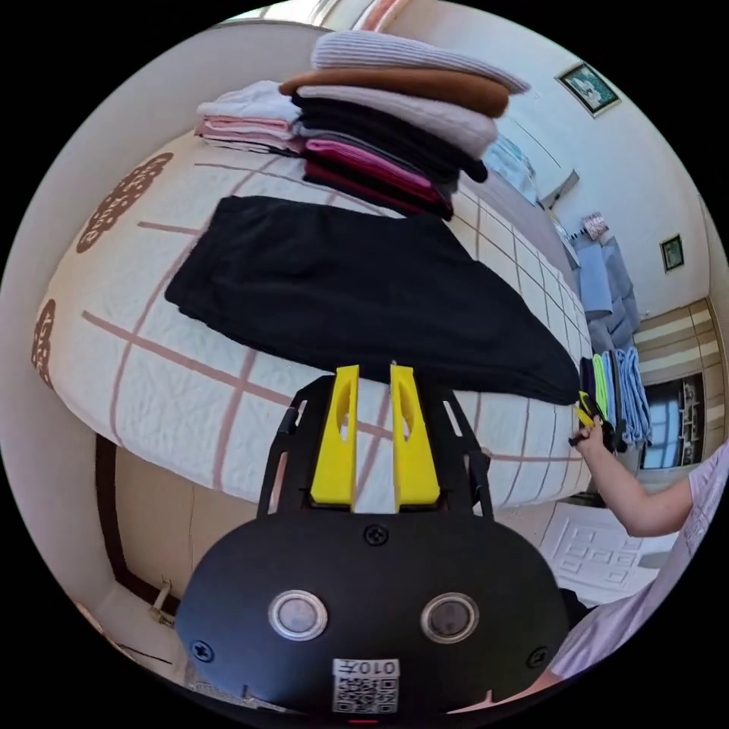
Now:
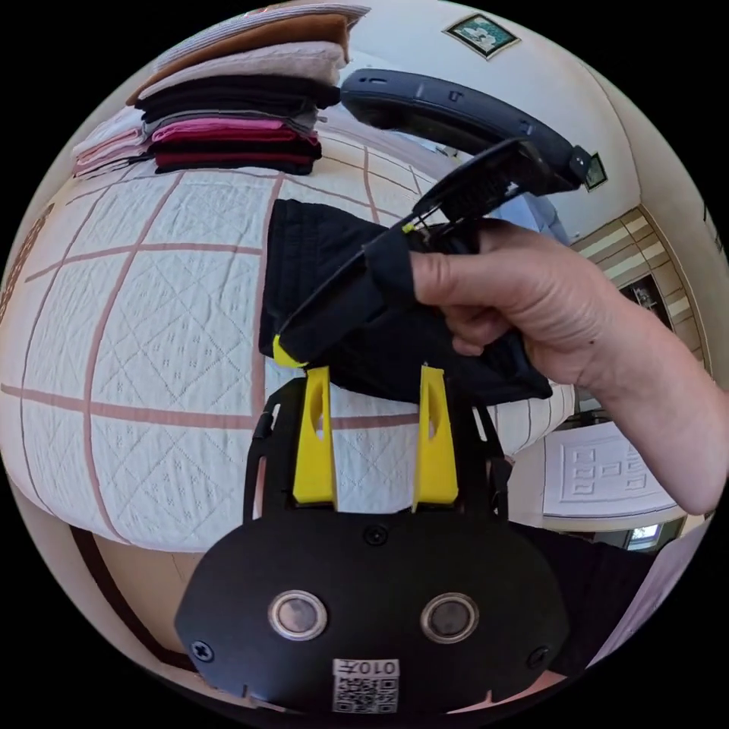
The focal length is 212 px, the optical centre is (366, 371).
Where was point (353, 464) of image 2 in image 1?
hidden
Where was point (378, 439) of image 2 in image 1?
hidden
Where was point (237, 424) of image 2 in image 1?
[365, 429]
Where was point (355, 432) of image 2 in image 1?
hidden
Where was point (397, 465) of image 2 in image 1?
hidden
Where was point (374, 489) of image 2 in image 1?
hidden
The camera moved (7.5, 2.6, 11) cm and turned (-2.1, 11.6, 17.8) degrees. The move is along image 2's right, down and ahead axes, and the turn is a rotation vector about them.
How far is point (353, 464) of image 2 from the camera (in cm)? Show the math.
Match in image 1: hidden, so can't triangulate
Depth ≈ 19.7 cm
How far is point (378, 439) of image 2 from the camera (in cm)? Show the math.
Match in image 1: hidden, so can't triangulate
Depth ≈ 21.6 cm
